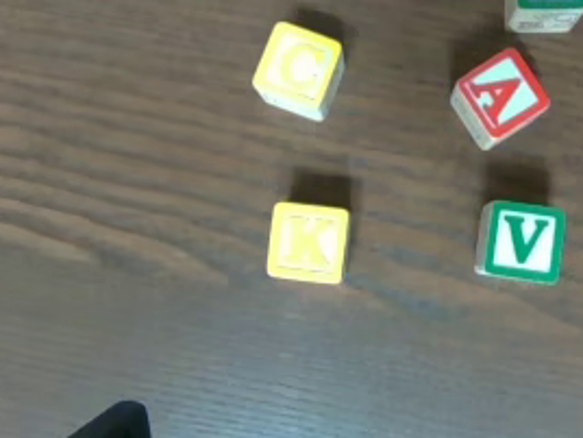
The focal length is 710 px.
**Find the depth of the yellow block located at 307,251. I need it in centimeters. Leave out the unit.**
28

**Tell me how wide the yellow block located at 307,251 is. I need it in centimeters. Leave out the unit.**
3

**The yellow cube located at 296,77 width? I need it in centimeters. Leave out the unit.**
3

